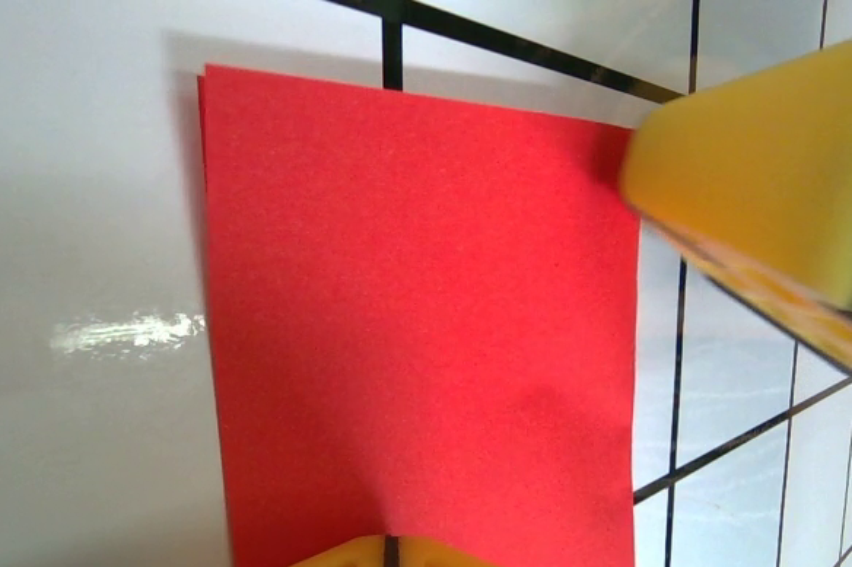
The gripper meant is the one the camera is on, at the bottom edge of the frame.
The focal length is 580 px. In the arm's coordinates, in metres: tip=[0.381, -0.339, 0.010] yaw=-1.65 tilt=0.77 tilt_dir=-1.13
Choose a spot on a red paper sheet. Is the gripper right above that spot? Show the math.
Red paper sheet: pixel (422, 258)
Going straight down, the gripper lands at: (381, 557)
Error right in the image ≈ 0.006 m
Error up in the image ≈ 0.050 m
Image right, in the arm's axes = (cos(yaw), sin(yaw)) = (cos(-1.65), sin(-1.65)) = (-0.079, -0.997)
Image up, in the arm's axes = (-sin(yaw), cos(yaw)) = (0.997, -0.079)
Move = error right · image right + error up · image up = 0.006 · (-0.079, -0.997) + 0.050 · (0.997, -0.079) = (0.049, -0.010) m
Target = tip + move = (0.381, -0.339) + (0.049, -0.010) = (0.430, -0.349) m
Length of the move = √(0.049² + (-0.010)²) = 0.050 m
Lined up (within 0.02 m)? 0.050 ≥ 0.02, so no
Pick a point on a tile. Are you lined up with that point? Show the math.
Tile: pixel (817, 467)
Going straight down, the gripper lands at: (381, 557)
Error right in the image ≈ 0.250 m
Error up in the image ≈ -0.033 m (as if seen from straight overhead; perspective puts the point's pixel above the landing spot)
Image right, in the arm's axes = (cos(yaw), sin(yaw)) = (cos(-1.65), sin(-1.65)) = (-0.079, -0.997)
Image up, in the arm's axes = (-sin(yaw), cos(yaw)) = (0.997, -0.079)
Move = error right · image right + error up · image up = 0.250 · (-0.079, -0.997) + (-0.033) · (0.997, -0.079) = (-0.053, -0.247) m
Target = tip + move = (0.381, -0.339) + (-0.053, -0.247) = (0.328, -0.586) m
Length of the move = √((-0.053)² + (-0.247)²) = 0.253 m
Lined up (within 0.02 m)? 0.253 ≥ 0.02, so no
